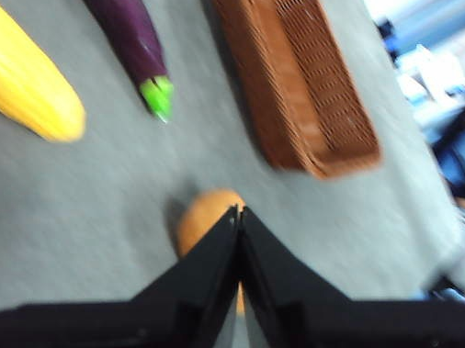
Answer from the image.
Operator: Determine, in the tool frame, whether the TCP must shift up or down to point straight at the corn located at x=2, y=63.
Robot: Up
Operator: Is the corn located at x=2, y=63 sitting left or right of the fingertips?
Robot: Left
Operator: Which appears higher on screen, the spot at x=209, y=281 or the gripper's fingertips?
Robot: The gripper's fingertips
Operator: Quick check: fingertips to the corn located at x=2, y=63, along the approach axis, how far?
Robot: 12.2 centimeters
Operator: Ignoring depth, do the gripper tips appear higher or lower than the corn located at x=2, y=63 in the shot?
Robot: Lower
